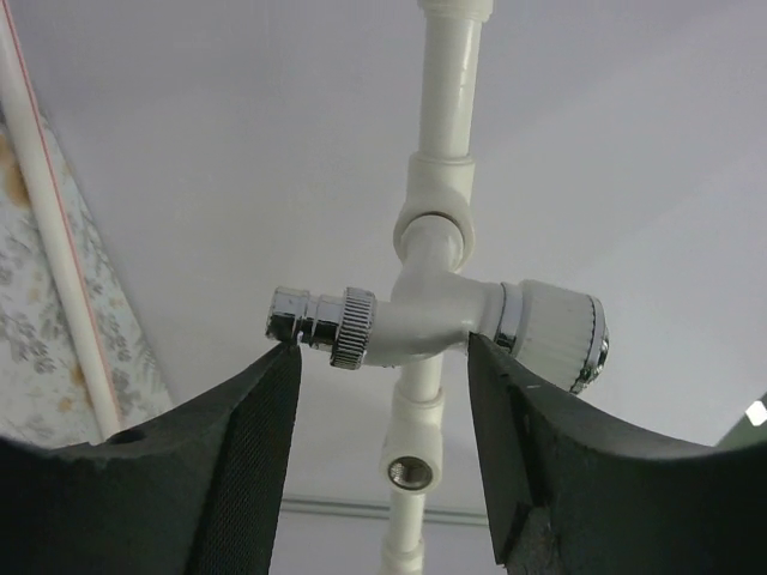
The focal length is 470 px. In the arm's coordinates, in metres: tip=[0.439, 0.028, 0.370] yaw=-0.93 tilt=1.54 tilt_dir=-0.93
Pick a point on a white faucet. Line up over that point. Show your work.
White faucet: pixel (433, 321)
Where the gripper would land: (384, 350)
Offset right in the image ~ 0.010 m
Offset up in the image ~ 0.002 m
Image right, in the arm's axes = (cos(yaw), sin(yaw)) = (cos(-0.93), sin(-0.93)) = (0.598, -0.802)
Image up, in the arm's axes = (-sin(yaw), cos(yaw)) = (0.802, 0.598)
Move = offset right * image right + offset up * image up = 0.010 * (0.598, -0.802) + 0.002 * (0.802, 0.598) = (0.008, -0.007) m
Target = tip + move = (0.439, 0.028) + (0.008, -0.007) = (0.447, 0.021) m
Length of the move = sqrt(0.008**2 + (-0.007)**2) = 0.011 m
Lined up to begin with (within 0.02 m)? 0.011 < 0.02, so yes
